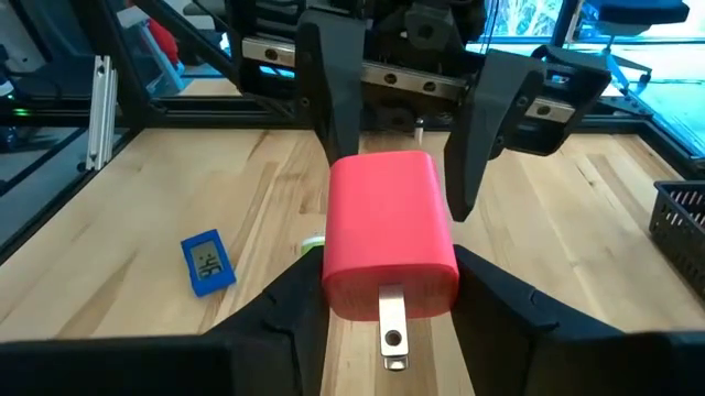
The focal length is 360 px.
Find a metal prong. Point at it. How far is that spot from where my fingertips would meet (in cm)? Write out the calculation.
Where the fingertips would meet: at (394, 258), depth ≈ 10.9 cm
Metal prong: at (392, 311), depth ≈ 7.3 cm
Ahead = object depth − fingertip depth = 7.3 − 10.9 = -3.6 cm
Right of the fingertips ≈ -0.4 cm
Down from the fingertips ≈ 0.5 cm
Distance = √(ahead² + right² + down²) = √((-3.6)² + (-0.4)² + 0.5²) = 3.7 cm
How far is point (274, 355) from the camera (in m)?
0.05
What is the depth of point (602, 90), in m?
0.17
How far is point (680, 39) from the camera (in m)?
2.87
